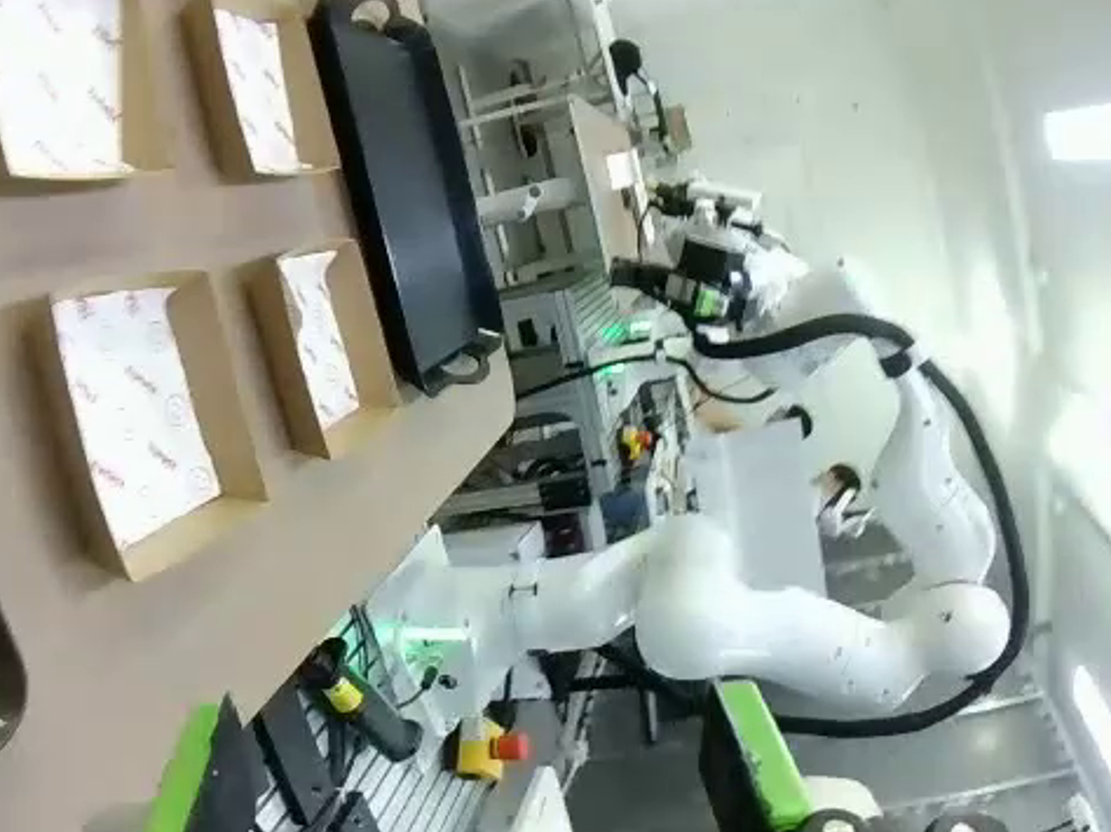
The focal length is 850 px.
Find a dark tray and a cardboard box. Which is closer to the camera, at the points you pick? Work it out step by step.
Dark tray: pixel (383, 71), depth: about 81.6 cm
Cardboard box: pixel (273, 287), depth: about 54.9 cm
Depths: 54.9 < 81.6
Closer: cardboard box
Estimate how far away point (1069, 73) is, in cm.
256.3
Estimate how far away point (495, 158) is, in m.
4.402
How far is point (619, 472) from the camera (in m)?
2.614
